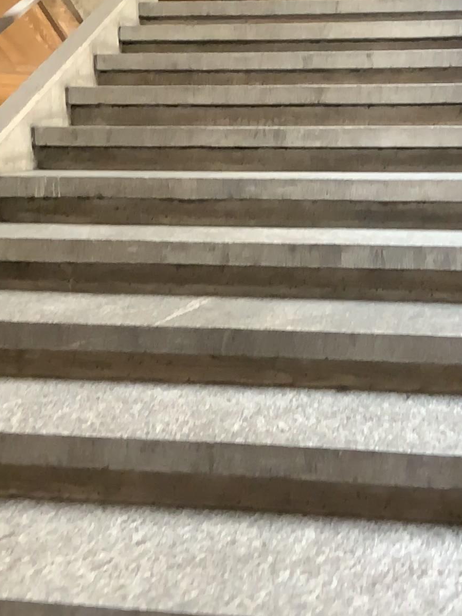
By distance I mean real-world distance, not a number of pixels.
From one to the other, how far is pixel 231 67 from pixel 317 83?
0.42 m

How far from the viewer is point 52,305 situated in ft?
6.98

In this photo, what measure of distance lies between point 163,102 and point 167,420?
6.01 feet

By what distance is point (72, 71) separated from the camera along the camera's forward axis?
337 cm

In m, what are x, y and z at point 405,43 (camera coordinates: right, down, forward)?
(0.75, -1.14, 3.53)

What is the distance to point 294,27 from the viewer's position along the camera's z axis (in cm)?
374

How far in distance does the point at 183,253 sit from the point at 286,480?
2.85 ft

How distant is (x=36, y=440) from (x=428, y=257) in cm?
110

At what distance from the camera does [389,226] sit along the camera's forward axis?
93.4 inches

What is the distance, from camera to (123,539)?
5.19ft

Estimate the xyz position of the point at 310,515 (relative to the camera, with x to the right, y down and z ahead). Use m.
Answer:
(0.15, 0.39, 1.64)

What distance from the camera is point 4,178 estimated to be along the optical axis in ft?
8.98

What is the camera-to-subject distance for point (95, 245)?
2375 mm

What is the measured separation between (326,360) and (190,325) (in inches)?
12.8

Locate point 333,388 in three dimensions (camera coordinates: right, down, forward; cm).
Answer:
(23, 18, 190)

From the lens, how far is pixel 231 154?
115 inches

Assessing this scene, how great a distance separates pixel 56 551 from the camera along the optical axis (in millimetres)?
1545

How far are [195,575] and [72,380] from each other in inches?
26.9
